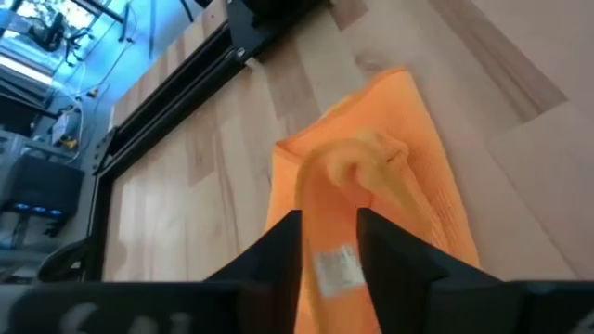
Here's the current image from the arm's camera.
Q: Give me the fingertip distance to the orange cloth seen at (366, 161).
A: 0.069 m
